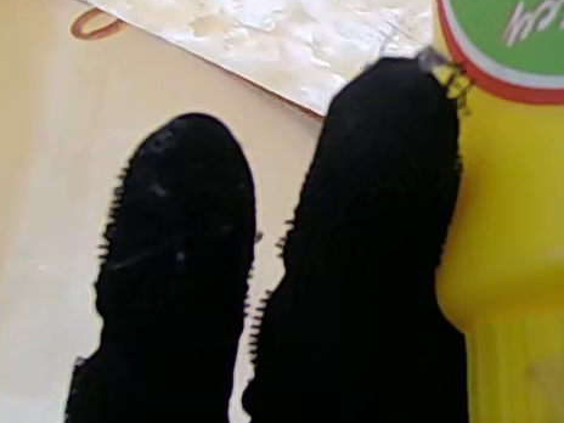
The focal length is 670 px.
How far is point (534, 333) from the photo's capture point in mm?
75

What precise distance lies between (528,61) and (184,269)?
5.6 centimetres

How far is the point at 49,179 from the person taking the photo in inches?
11.83

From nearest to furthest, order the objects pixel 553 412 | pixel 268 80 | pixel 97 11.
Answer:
pixel 553 412
pixel 97 11
pixel 268 80

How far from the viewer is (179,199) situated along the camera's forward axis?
3.89 inches

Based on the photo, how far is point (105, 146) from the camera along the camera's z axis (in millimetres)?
324

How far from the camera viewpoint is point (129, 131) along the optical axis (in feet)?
1.102

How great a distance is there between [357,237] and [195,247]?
0.024 metres

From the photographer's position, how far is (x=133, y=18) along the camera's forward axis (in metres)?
0.351

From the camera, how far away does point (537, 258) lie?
7.5cm

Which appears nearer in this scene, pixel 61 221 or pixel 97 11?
pixel 61 221

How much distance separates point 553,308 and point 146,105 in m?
0.297

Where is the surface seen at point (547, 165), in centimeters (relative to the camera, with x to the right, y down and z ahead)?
(3.3, -0.6, 7.8)

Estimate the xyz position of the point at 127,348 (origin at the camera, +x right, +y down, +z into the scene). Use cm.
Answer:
(-2.1, 1.9, 10.2)

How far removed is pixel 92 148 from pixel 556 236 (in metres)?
0.271

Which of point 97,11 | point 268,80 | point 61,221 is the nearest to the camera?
point 61,221

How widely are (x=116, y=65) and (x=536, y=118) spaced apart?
0.948ft

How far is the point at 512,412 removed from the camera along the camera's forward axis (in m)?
0.076

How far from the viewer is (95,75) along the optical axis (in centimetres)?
33.3

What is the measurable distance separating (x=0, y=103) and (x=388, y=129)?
0.806ft

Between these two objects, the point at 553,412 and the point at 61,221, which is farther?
the point at 61,221

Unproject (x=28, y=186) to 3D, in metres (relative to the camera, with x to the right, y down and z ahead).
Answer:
(-0.097, -0.010, 0.292)
